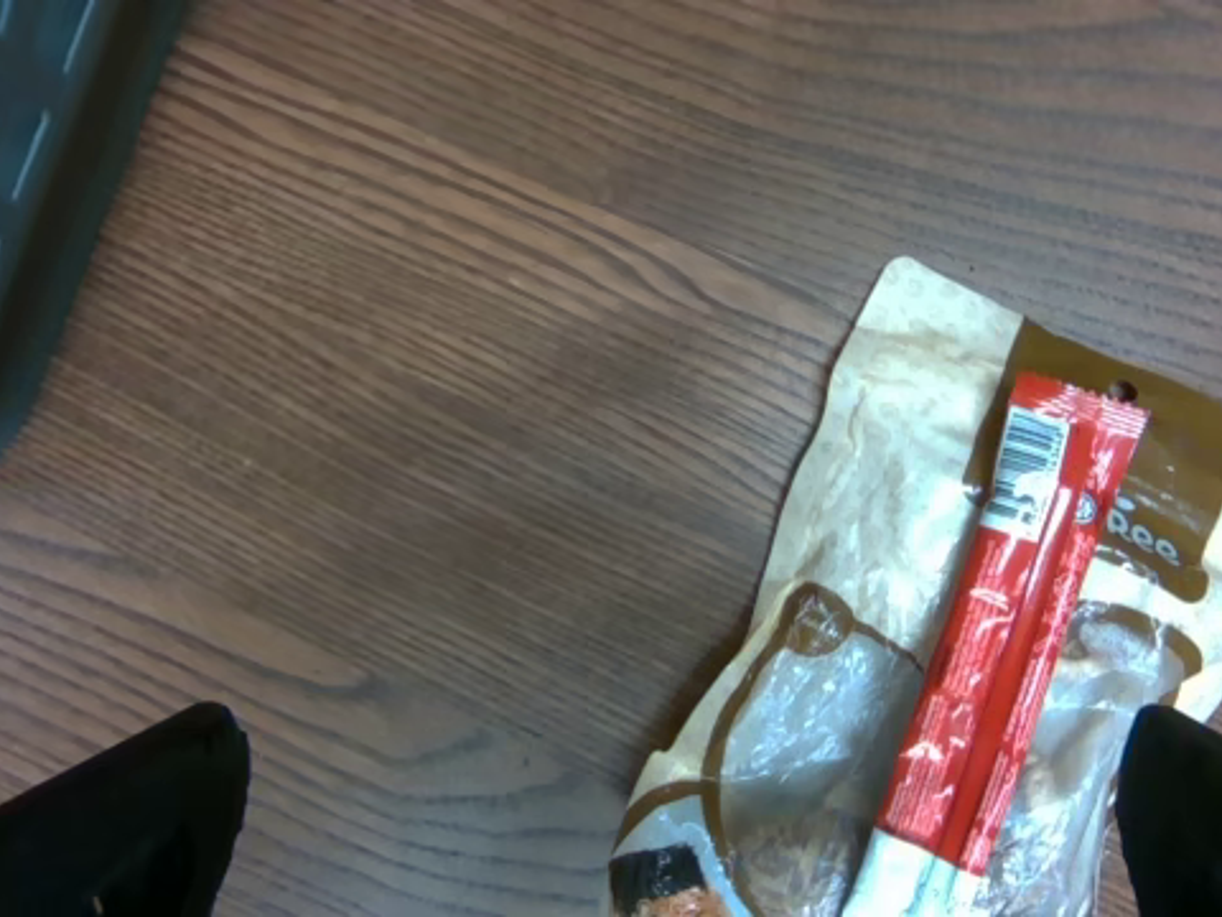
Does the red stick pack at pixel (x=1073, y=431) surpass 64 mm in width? no
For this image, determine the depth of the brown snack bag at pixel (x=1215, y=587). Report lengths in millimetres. 224 mm
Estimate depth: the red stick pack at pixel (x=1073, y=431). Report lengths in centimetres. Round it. 21 cm
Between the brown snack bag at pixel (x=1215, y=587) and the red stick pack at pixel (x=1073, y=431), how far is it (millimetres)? 62 mm
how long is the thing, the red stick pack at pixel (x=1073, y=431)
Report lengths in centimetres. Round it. 12 cm
